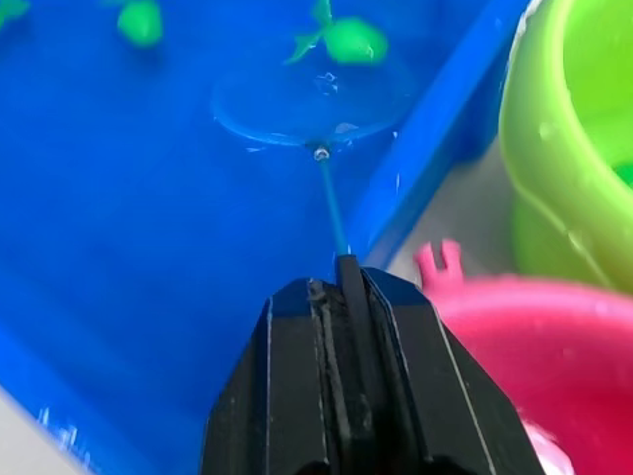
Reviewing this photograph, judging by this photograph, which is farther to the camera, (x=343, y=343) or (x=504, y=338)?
(x=504, y=338)

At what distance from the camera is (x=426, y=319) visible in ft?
0.229

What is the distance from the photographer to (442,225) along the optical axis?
20.0 centimetres

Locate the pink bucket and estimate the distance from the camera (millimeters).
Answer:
(628,374), 117 millimeters

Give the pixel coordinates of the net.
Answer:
[303, 102]

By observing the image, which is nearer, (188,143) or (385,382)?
(385,382)

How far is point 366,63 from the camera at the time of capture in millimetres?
214

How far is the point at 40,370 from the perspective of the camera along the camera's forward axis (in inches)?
4.64

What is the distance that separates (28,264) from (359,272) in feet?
0.570

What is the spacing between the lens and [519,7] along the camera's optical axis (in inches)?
5.67

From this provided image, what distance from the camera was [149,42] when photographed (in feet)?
0.792

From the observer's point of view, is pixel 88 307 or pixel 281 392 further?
pixel 88 307

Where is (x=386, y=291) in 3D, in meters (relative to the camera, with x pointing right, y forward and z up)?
(0.010, 0.077, -0.008)

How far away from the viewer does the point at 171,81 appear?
0.234 meters

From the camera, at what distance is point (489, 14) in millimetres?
144

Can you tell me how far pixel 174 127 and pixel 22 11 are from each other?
119 mm

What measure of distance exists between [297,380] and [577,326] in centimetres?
7.8

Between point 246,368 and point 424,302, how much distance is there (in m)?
0.026

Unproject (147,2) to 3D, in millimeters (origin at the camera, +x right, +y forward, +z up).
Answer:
(-81, 248, 112)
